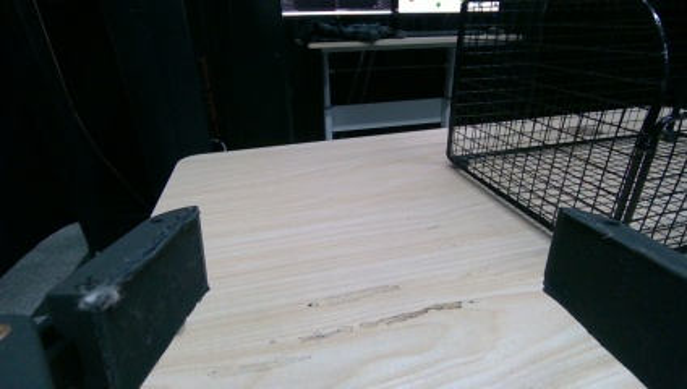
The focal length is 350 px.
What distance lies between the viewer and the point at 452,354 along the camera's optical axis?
0.175m

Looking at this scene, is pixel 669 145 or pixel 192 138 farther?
pixel 192 138

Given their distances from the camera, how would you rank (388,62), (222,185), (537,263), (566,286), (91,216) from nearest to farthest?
(566,286) < (537,263) < (222,185) < (91,216) < (388,62)

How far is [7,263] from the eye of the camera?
136.1cm

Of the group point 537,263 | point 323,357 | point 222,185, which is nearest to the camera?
point 323,357

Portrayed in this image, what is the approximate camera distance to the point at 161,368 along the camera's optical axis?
0.571ft

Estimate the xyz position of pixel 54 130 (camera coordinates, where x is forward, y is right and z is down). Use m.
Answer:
(1.113, -0.924, -0.206)

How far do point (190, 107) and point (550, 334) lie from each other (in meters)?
1.323

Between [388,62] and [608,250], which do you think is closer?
[608,250]

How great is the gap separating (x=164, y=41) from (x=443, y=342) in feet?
4.284

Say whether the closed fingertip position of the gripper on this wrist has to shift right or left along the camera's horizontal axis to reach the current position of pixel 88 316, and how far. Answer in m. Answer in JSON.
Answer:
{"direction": "left", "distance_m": 0.047}

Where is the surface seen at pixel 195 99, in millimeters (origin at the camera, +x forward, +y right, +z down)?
(1255, -532, -341)

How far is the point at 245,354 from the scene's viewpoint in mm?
181

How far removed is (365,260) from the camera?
24.9cm

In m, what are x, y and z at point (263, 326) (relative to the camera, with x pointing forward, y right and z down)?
(0.197, -0.045, 0.074)

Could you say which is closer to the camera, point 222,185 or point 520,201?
point 520,201

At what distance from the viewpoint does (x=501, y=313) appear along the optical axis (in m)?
0.198

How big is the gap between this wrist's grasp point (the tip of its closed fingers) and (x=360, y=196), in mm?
224

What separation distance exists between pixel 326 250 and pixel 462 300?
0.334ft

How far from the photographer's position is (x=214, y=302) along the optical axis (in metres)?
0.216

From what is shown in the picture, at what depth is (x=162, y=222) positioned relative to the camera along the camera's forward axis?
7.8 cm

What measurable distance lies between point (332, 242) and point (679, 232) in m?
0.258

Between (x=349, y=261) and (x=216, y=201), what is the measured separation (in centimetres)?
16.5

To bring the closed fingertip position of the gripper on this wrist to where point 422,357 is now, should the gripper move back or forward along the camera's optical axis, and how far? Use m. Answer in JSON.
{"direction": "forward", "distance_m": 0.060}

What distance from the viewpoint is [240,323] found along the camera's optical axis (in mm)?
200

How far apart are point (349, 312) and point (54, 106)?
4.273 ft

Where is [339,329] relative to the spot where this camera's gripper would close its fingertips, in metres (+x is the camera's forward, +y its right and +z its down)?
(0.079, -0.012, 0.067)
